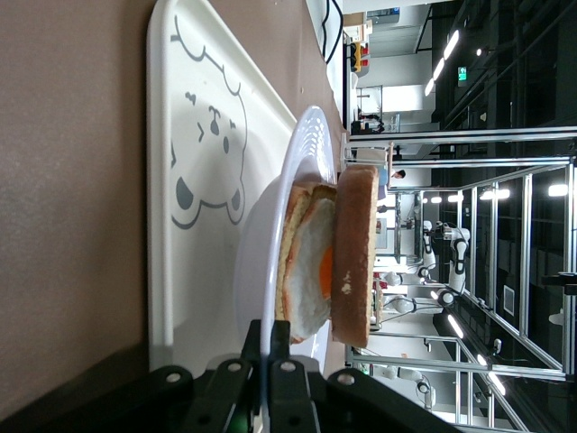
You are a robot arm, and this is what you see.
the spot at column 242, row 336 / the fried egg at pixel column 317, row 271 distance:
5.0cm
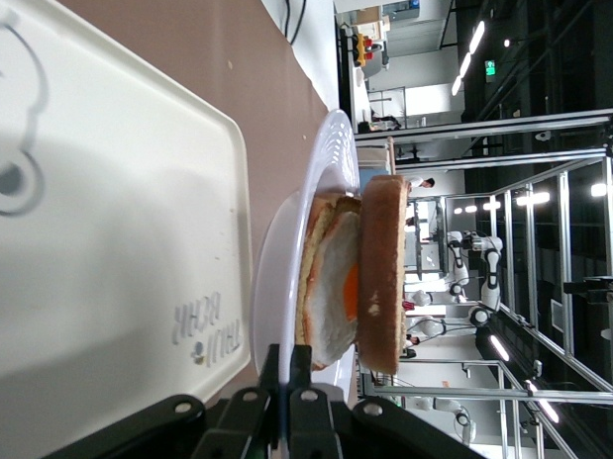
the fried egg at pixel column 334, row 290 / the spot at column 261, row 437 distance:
8.4cm
